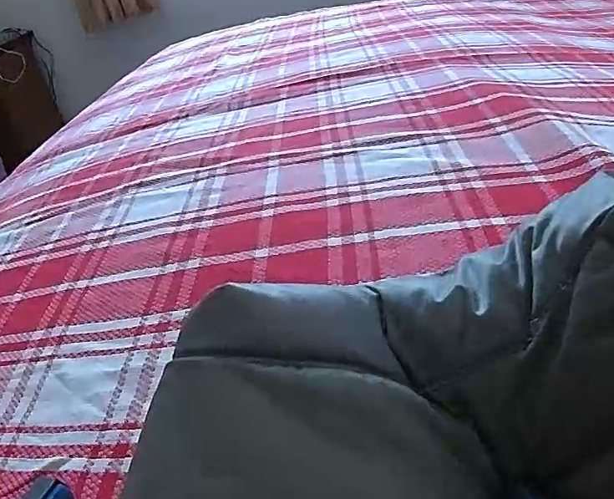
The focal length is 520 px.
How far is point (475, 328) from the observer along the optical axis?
9.6 centimetres

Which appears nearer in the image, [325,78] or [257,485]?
[257,485]

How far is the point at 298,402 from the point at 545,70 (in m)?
0.462

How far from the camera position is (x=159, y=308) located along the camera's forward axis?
25.0cm

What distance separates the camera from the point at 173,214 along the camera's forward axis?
13.05 inches

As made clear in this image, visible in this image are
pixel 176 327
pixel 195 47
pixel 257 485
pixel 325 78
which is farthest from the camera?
pixel 195 47

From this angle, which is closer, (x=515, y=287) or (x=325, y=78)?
(x=515, y=287)

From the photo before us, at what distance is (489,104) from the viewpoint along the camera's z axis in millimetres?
372

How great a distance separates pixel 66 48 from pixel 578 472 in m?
2.288

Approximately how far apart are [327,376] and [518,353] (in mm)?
37

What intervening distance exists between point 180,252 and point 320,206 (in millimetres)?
84

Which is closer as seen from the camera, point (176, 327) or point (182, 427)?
point (182, 427)

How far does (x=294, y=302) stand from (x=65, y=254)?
0.918ft

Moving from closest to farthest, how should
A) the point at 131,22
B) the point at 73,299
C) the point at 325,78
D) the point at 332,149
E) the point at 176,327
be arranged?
the point at 176,327, the point at 73,299, the point at 332,149, the point at 325,78, the point at 131,22

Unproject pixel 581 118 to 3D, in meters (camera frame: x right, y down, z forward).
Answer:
(0.196, -0.101, 0.328)

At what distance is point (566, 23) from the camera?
2.058 ft

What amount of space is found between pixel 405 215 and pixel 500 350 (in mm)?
182

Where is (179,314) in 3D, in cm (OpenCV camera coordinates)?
(-6.1, 3.1, 24.2)

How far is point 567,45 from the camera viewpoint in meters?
0.514

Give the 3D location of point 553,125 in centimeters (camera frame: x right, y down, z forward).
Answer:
(16.8, -9.0, 32.3)

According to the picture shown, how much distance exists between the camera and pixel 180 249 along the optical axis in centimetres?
29.4

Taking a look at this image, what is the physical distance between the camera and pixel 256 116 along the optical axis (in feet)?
1.523

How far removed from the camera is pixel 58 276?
30.3cm
